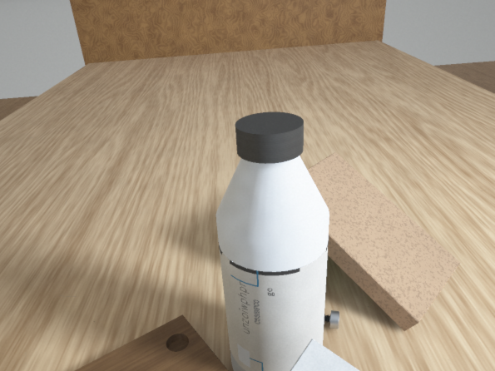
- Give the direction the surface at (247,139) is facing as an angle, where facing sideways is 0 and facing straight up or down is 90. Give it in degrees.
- around 0 degrees
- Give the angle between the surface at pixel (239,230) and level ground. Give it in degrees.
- around 64 degrees
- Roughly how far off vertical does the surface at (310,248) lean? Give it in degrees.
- around 0 degrees
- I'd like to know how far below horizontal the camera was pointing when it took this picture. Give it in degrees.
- around 27 degrees
